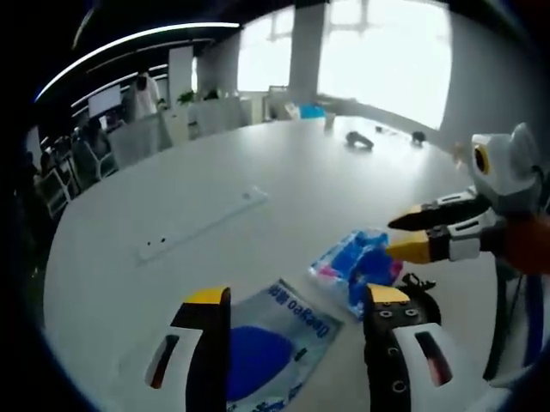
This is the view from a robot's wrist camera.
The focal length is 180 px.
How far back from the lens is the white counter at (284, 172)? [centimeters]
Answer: 48.5 centimeters
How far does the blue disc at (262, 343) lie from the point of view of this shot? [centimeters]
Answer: 15.8 centimeters
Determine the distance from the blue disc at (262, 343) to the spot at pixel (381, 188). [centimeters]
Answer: 45.4 centimeters
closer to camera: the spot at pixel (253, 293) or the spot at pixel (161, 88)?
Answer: the spot at pixel (253, 293)
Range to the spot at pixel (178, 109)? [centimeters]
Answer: 206.0 centimeters
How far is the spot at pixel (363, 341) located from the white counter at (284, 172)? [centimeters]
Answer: 42.6 centimeters
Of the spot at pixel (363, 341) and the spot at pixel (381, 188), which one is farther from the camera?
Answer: the spot at pixel (381, 188)
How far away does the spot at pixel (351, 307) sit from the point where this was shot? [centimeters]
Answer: 19.6 centimeters
